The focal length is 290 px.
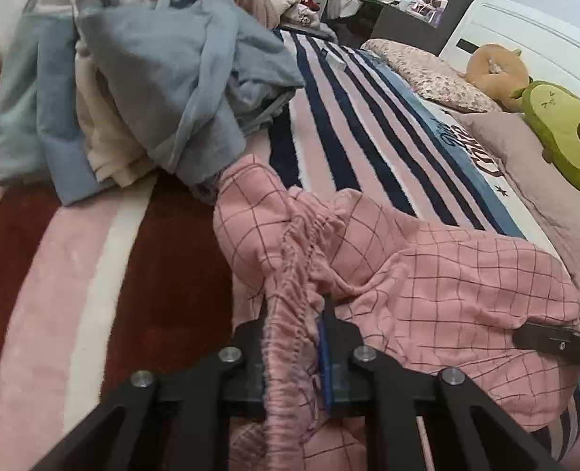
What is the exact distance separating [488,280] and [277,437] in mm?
169

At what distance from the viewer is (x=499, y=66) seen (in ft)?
2.507

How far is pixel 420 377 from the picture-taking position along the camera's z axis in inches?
2.77

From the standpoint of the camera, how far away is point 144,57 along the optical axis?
0.466 ft

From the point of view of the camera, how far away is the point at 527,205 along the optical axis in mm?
454

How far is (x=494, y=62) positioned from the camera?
30.82 inches

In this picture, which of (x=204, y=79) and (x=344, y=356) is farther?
(x=204, y=79)

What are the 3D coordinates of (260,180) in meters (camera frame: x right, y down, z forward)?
(-0.014, -0.025, 0.132)

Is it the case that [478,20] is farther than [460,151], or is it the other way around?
[478,20]

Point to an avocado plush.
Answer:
(573, 136)

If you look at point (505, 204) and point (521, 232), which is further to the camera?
point (505, 204)

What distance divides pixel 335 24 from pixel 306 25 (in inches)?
12.89

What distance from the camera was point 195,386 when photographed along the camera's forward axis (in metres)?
0.065

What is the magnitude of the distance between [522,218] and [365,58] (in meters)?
0.860

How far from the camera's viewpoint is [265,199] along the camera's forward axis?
0.132m

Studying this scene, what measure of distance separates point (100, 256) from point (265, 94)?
9.23 inches

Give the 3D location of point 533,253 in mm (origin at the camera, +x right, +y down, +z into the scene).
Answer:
(177, 16, 155)

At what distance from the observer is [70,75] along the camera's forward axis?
0.158 m
